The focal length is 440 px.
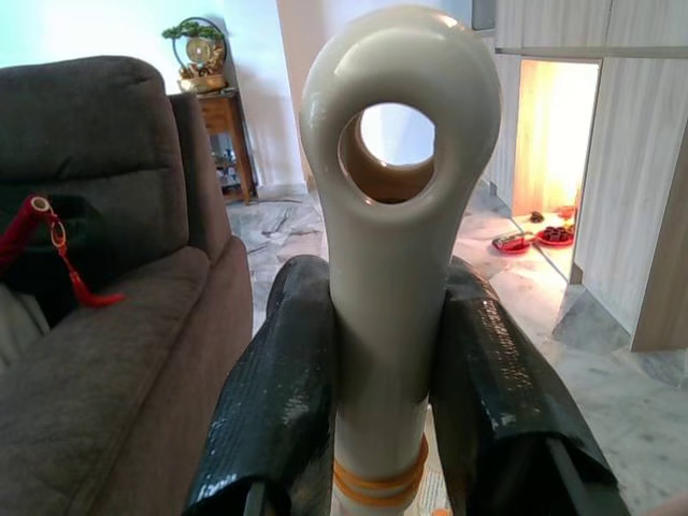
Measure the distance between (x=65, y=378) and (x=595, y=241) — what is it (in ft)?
5.192

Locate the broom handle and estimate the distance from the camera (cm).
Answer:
(397, 216), 6.4 cm

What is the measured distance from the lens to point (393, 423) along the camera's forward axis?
0.089 meters

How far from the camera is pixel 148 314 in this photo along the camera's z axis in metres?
0.836

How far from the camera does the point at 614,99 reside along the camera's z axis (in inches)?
53.93

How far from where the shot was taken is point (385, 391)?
8.2 centimetres

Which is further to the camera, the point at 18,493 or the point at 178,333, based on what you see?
the point at 178,333

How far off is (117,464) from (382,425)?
2.111 ft

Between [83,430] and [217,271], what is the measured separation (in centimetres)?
55.1

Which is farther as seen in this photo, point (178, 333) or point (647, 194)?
point (647, 194)

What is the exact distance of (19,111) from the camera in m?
0.882

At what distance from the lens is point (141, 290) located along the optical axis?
872mm

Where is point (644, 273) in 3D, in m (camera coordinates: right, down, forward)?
(0.862, 0.049, 1.264)

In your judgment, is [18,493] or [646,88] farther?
[646,88]

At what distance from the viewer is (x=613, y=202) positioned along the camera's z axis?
140.8 centimetres

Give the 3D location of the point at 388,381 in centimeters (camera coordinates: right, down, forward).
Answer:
(0.8, 2.3, 8.1)

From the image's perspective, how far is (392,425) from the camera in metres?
0.089

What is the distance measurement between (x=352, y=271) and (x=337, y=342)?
0.045ft
